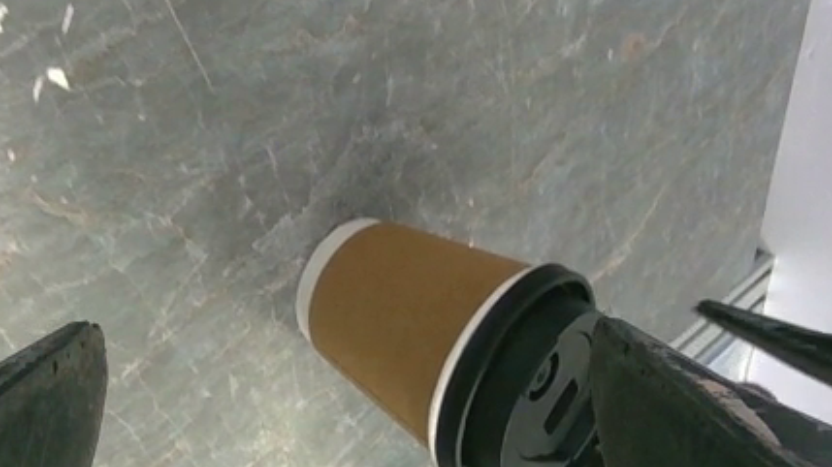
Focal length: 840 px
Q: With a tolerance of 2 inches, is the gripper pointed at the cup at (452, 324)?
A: no
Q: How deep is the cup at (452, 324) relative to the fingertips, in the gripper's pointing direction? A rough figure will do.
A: around 8 centimetres
